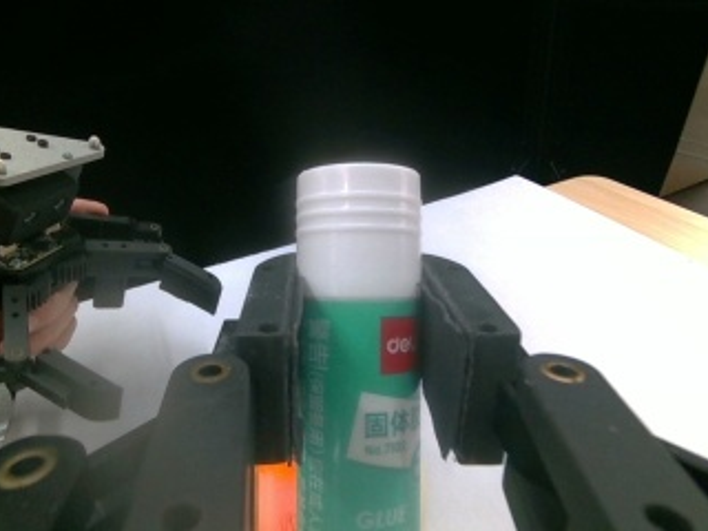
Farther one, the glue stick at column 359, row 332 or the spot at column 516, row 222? spot at column 516, row 222
